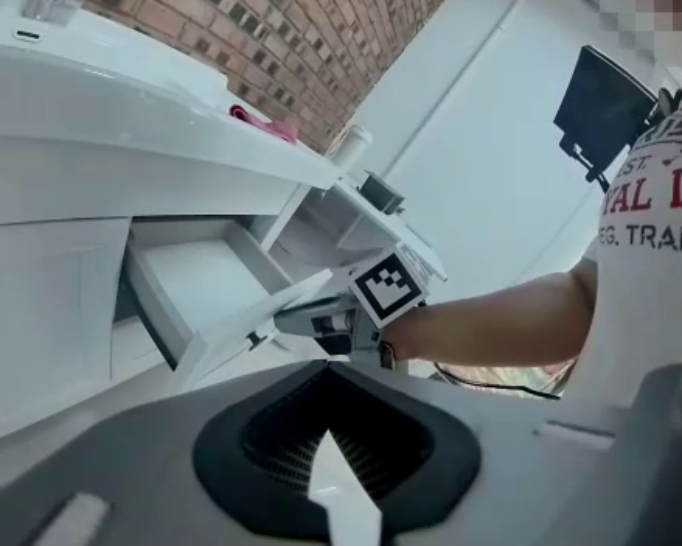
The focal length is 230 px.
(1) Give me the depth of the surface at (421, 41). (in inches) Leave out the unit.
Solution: 46.7
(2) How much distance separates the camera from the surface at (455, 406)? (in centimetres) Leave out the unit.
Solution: 7.0
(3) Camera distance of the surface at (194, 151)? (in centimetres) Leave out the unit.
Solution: 18.9
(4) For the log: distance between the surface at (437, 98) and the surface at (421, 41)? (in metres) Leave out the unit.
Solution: 0.527
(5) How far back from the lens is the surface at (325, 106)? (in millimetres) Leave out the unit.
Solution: 1166
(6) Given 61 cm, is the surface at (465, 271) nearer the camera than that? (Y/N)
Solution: N
